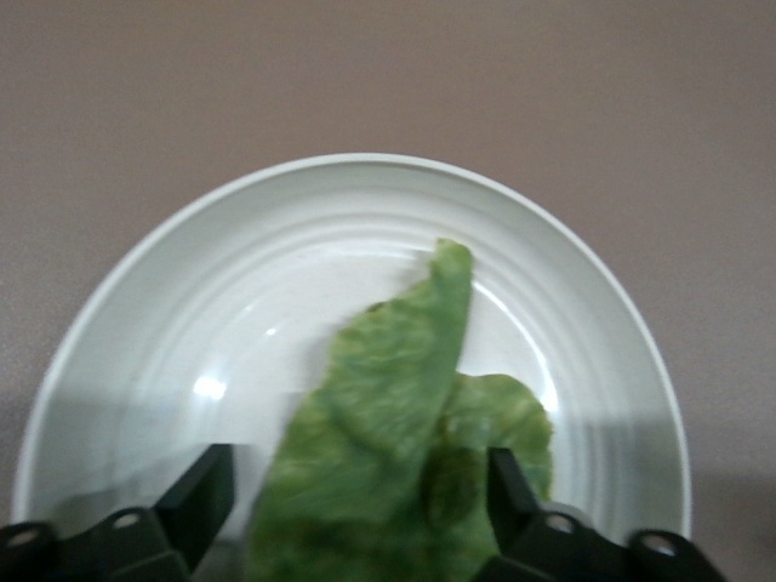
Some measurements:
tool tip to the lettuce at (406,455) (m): 0.029
